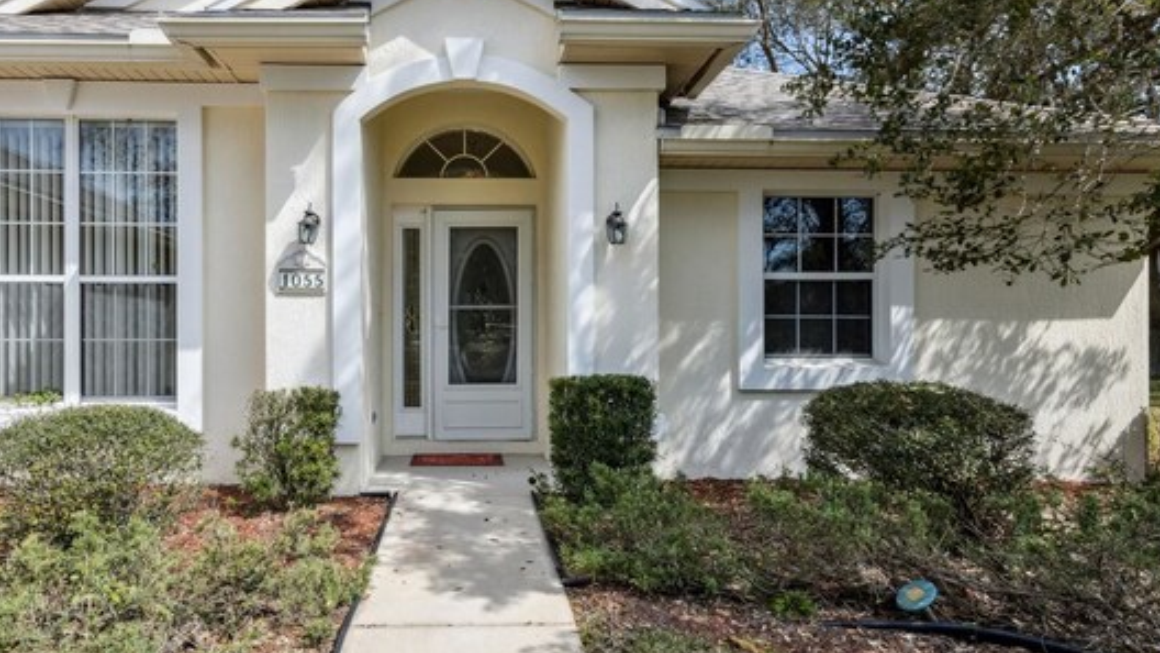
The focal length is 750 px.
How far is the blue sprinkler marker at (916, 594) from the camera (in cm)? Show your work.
Edge pixels: (895, 596), (939, 596)
True span across the line of sight ≈ 25.9 cm
Span in pixels = 939 - 895 = 44 px
Distance from the camera = focal length · true span / span in pixels = 750 · 25.9 / 44 = 441.5 cm
